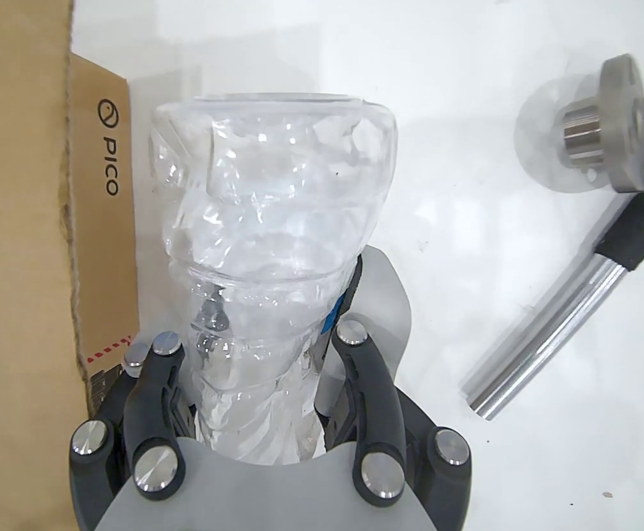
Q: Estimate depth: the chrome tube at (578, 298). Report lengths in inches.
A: 6.5 in
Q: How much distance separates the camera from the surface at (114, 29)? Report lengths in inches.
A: 7.6 in
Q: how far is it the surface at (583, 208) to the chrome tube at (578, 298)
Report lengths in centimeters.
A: 4.4 cm
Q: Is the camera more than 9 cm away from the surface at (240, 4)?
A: Yes
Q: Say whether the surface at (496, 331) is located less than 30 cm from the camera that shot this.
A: Yes
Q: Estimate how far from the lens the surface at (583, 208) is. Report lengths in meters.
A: 0.162 m
